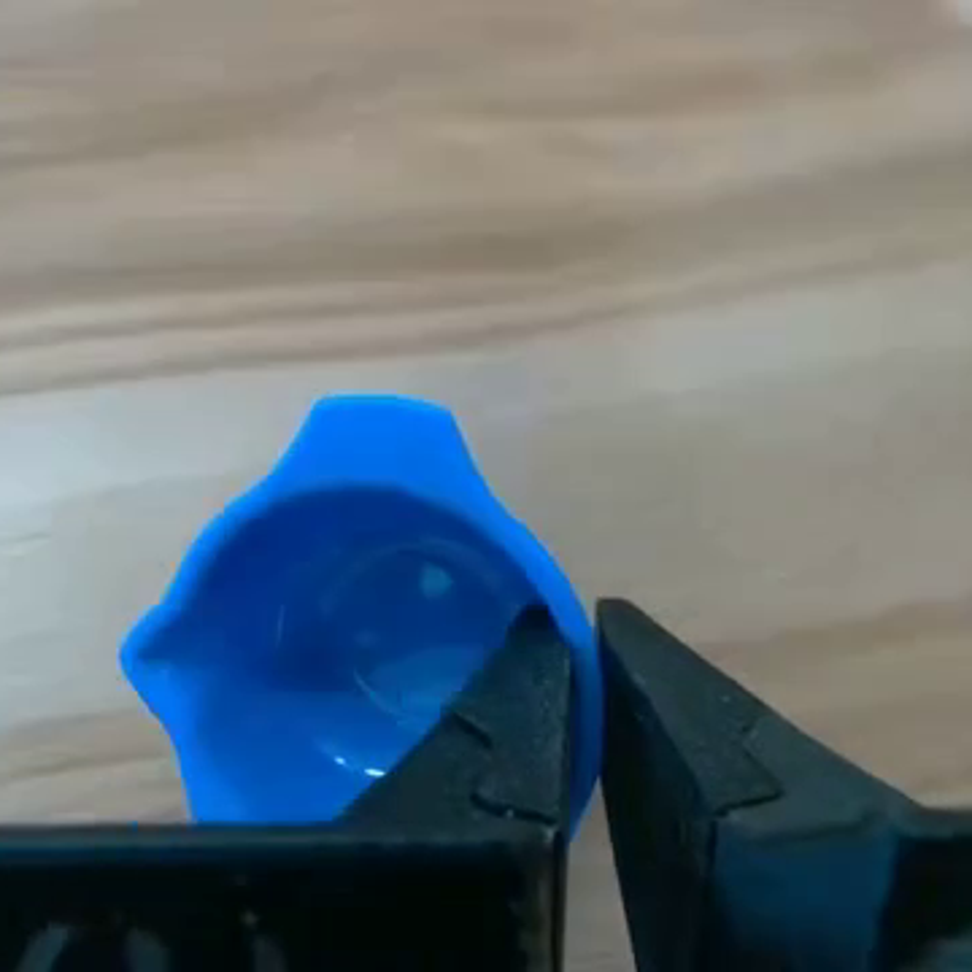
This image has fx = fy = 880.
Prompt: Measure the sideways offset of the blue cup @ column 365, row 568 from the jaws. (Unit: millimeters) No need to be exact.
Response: left: 29

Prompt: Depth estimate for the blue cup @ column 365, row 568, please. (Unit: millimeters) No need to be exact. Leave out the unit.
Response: 119

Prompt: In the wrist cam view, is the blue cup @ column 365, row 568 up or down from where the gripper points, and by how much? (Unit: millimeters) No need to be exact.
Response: up: 4

